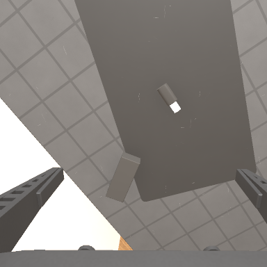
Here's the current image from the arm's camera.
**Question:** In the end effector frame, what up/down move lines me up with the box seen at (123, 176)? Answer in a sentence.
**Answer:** Jog 0.105 meters down.

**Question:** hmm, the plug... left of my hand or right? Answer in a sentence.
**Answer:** The answer is right.

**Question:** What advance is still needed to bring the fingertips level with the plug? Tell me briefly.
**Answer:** Estimated 0.202 meters.

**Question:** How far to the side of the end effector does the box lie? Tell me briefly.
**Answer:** Approximately 0.045 meters left.

